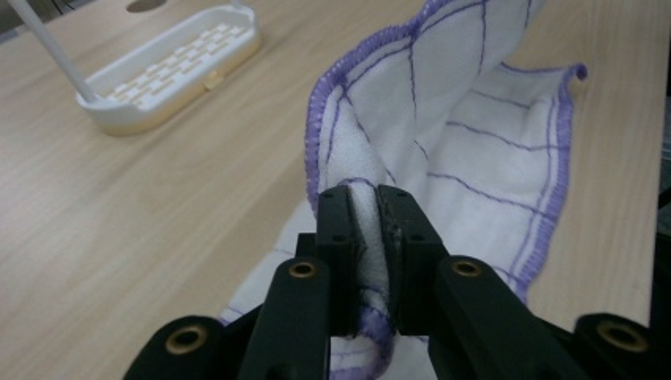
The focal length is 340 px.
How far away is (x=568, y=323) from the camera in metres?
0.144

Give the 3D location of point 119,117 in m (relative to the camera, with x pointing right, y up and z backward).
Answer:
(-0.152, 0.051, -0.240)

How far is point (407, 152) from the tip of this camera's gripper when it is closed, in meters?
0.072

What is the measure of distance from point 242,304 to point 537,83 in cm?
23.2

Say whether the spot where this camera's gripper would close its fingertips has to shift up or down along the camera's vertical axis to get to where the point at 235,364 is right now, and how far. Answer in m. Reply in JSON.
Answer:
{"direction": "down", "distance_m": 0.023}

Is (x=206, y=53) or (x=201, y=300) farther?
(x=206, y=53)

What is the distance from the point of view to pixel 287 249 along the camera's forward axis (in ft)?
0.591

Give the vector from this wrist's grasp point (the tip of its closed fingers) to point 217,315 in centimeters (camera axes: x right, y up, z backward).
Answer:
(-6.5, -5.1, -4.7)

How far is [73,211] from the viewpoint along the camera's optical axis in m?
0.210

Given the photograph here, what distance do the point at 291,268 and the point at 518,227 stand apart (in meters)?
0.144

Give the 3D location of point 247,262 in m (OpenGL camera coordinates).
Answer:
(-0.045, -0.037, -0.177)

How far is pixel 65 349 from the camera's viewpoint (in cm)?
15.6

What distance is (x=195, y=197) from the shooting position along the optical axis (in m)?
0.209

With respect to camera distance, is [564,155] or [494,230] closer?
[494,230]

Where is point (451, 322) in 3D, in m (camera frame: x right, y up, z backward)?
(0.021, -0.024, -0.061)

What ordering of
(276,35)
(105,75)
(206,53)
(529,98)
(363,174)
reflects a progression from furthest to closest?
1. (276,35)
2. (206,53)
3. (105,75)
4. (529,98)
5. (363,174)

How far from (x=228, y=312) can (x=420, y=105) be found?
0.141 metres

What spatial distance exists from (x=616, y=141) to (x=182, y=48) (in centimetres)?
33.6

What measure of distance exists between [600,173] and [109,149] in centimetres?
31.7

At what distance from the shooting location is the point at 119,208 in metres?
0.208

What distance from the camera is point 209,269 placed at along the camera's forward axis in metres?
0.176

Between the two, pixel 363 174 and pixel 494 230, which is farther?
pixel 494 230

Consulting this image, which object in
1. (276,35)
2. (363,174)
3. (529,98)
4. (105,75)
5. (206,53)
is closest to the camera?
(363,174)

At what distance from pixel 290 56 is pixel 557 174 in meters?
0.227

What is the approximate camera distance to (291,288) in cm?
6.4

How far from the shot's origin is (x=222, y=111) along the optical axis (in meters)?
0.260

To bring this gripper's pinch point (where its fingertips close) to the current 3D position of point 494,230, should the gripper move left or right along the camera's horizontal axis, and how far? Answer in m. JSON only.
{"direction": "right", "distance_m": 0.071}
